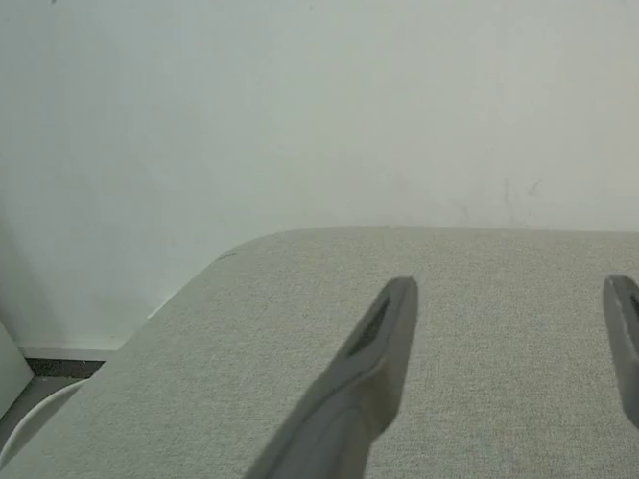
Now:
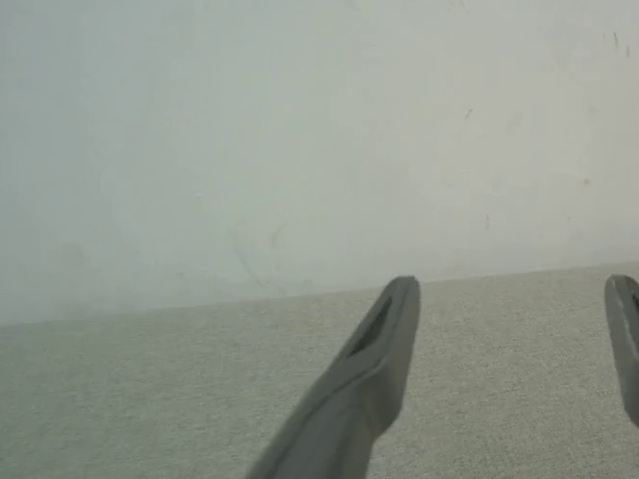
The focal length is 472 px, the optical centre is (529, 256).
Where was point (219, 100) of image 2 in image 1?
[518, 77]
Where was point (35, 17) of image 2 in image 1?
[414, 15]
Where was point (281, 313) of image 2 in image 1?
[563, 232]
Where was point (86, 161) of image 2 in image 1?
[426, 118]
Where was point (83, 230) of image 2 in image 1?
[414, 167]
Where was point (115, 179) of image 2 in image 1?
[440, 132]
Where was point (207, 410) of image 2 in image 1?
[539, 277]
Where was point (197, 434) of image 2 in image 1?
[538, 288]
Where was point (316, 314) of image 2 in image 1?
[588, 235]
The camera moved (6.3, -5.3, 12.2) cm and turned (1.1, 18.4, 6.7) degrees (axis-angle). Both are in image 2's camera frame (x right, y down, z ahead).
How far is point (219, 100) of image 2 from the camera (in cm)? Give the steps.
Same point in image 1: (518, 77)
Lens distortion: too large to triangulate
Depth by eye ≈ 41.8 cm
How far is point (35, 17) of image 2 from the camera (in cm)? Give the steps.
Same point in image 1: (414, 15)
Lens distortion: too large to triangulate
Depth by eye ≈ 34.7 cm
